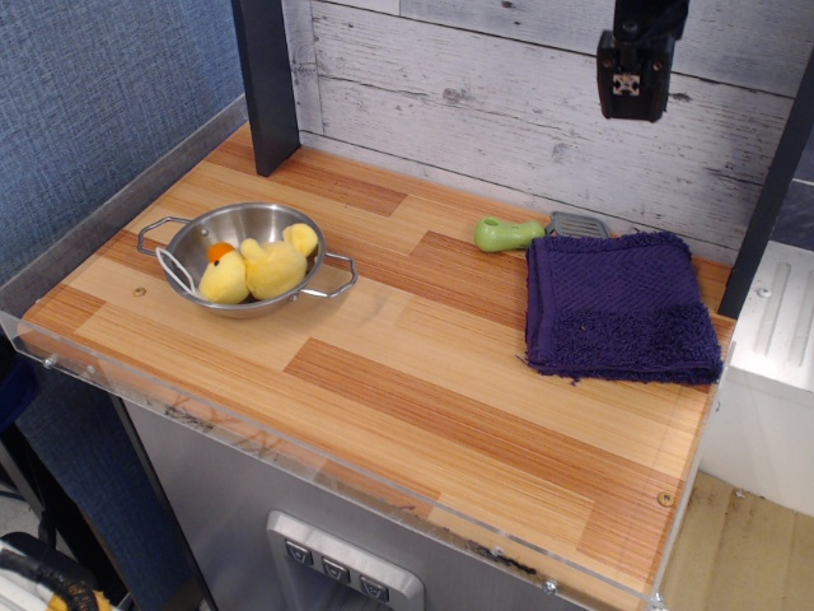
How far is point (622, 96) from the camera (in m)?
0.353
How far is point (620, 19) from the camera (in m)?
0.309
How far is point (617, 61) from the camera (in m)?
0.322
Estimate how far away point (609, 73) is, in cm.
33.1
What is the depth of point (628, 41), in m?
0.302
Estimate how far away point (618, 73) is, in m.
0.319
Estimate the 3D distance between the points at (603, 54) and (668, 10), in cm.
3.0
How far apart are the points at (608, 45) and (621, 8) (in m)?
0.016
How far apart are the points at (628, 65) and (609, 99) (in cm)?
3.5
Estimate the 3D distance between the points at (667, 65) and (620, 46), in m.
0.033
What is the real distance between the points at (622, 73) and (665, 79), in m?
0.023
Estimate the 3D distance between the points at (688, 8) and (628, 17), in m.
0.079
